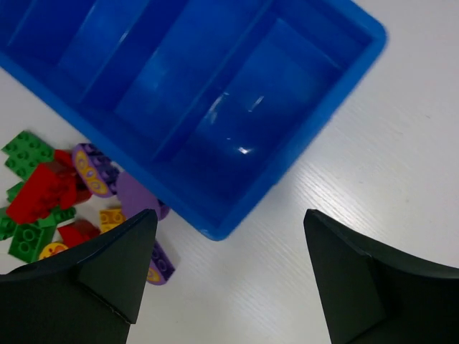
**In a top-to-bottom list of what's in the photo, would the green brick located at (31, 239) be placed after the purple brick located at (97, 173)?**
Yes.

**Which side, right or left, should the arm veer to deliberately nudge the purple brick located at (97, 173)?**
Left.

